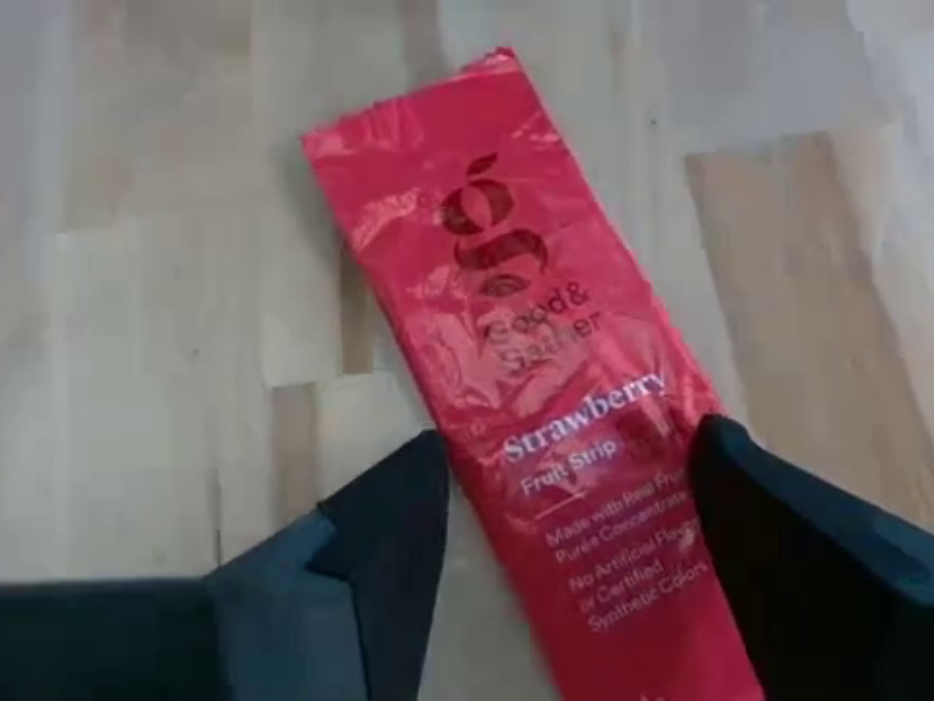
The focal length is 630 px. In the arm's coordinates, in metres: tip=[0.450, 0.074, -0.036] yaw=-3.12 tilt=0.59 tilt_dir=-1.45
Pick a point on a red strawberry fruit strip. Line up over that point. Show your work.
Red strawberry fruit strip: pixel (530, 370)
Spot straight below the gripper: (589, 460)
Offset right in the picture ≈ -0.011 m
Offset up in the picture ≈ 0.016 m
Picture right, in the arm's axes = (cos(yaw), sin(yaw)) = (cos(-3.12), sin(-3.12)) = (-1.000, -0.022)
Picture up, in the arm's axes = (-sin(yaw), cos(yaw)) = (0.022, -1.000)
Move = offset right × picture right + offset up × picture up = -0.011 × (-1.000, -0.022) + 0.016 × (0.022, -1.000) = (0.011, -0.016) m
New position = tip + move = (0.450, 0.074) + (0.011, -0.016) = (0.461, 0.058) m
Length of the move = √(0.011² + (-0.016)²) = 0.019 m
Already lined up (within 0.02 m)? 0.019 < 0.02, so yes
